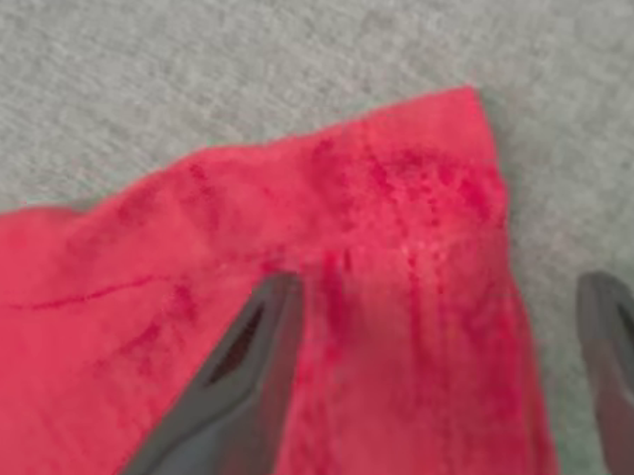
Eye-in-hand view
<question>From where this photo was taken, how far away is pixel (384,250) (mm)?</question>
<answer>108 millimeters</answer>
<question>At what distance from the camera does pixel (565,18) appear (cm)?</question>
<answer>10 centimeters</answer>
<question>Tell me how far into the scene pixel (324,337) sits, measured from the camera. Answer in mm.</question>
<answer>112 millimeters</answer>
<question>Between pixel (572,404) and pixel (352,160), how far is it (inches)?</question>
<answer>2 inches</answer>
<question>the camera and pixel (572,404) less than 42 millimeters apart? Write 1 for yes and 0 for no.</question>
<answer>0</answer>
